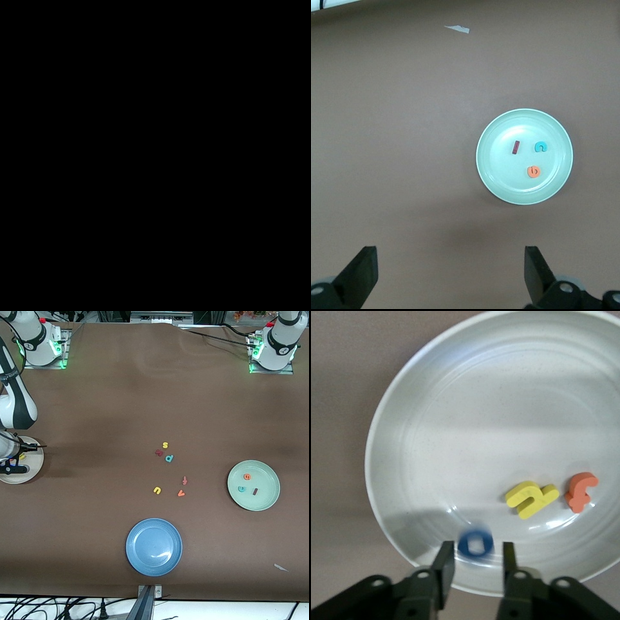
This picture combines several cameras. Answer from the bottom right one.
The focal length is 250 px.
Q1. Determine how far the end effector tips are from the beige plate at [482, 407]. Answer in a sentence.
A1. The gap from the gripper tips to the beige plate at [482, 407] is around 9.6 cm.

